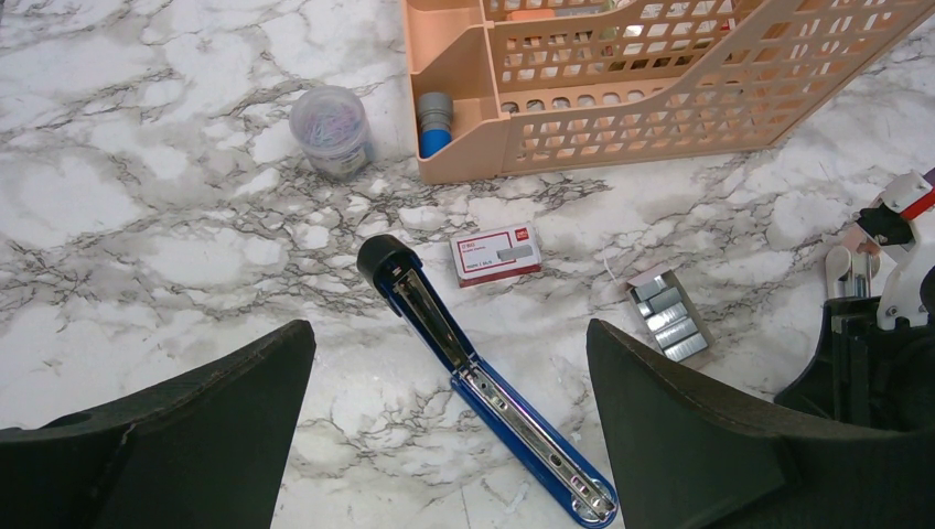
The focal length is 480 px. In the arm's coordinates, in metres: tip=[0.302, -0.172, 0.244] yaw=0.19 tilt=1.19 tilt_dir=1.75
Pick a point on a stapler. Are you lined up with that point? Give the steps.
Stapler: at (485, 397)
Where the gripper would land, going straight down: (450, 388)
Error right in the image ≈ 0.025 m
Error up in the image ≈ -0.008 m
Image right, in the arm's axes = (cos(yaw), sin(yaw)) = (cos(0.19), sin(0.19)) = (0.982, 0.189)
Image up, in the arm's axes = (-sin(yaw), cos(yaw)) = (-0.189, 0.982)
Move = error right × image right + error up × image up = 0.025 × (0.982, 0.189) + (-0.008) × (-0.189, 0.982) = (0.026, -0.003) m
New position = tip + move = (0.302, -0.172) + (0.026, -0.003) = (0.328, -0.175) m
Length of the move = √(0.026² + (-0.003)²) = 0.026 m
Lined up (within 0.02 m)? 0.026 ≥ 0.02, so no
